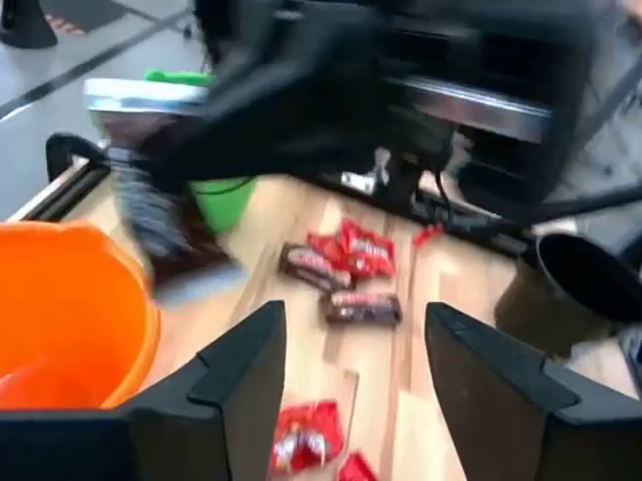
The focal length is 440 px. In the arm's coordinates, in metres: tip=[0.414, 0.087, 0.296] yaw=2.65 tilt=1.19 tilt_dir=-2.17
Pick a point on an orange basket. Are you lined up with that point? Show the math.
Orange basket: at (14, 314)
Spot straight below the gripper: below the image
Offset right in the image ≈ -0.187 m
Offset up in the image ≈ 0.135 m
Image right, in the arm's axes = (cos(yaw), sin(yaw)) = (cos(2.65), sin(2.65)) = (-0.882, 0.472)
Image up, in the arm's axes = (-sin(yaw), cos(yaw)) = (-0.472, -0.882)
Move = offset right * image right + offset up * image up = -0.187 * (-0.882, 0.472) + 0.135 * (-0.472, -0.882) = (0.101, -0.207) m
Goal = tip + move = (0.414, 0.087) + (0.101, -0.207) = (0.515, -0.120) m
Distance to move = sqrt(0.101^2 + (-0.207)^2) = 0.230 m
Lined up (within 0.02 m)? 0.230 >= 0.02, so no
